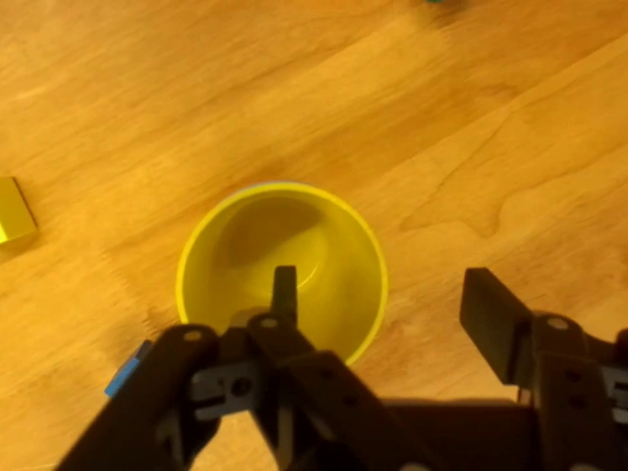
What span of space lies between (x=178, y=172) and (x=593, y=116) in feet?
0.86

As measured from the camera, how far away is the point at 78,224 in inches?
10.99

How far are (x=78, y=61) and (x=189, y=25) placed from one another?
0.07 meters

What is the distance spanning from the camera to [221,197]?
28.9cm

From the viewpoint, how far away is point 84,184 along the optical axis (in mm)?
276

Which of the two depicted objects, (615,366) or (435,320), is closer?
(615,366)

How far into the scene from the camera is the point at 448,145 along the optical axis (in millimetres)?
303

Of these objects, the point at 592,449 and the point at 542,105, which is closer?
the point at 592,449

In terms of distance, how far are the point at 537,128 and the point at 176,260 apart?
0.788 ft

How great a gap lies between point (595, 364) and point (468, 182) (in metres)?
0.22

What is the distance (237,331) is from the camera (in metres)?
0.13

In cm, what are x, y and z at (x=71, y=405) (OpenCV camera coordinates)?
(-15.3, 10.8, 29.6)

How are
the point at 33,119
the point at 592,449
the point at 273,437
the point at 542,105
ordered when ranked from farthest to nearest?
1. the point at 542,105
2. the point at 33,119
3. the point at 273,437
4. the point at 592,449

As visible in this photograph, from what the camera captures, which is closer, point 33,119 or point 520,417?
point 520,417

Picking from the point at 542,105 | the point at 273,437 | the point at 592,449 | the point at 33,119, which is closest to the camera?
the point at 592,449

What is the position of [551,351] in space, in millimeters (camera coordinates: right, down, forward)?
(52, 26, 108)

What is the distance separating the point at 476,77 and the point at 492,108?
22 millimetres

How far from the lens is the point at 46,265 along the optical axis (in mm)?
280

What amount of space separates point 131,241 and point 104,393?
0.329 ft

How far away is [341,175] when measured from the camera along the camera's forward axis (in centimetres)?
29.7

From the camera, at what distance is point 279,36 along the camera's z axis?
10.98 inches

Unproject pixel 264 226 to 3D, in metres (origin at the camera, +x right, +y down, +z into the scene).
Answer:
(-0.028, -0.005, 0.274)

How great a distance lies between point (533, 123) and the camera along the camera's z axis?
309mm
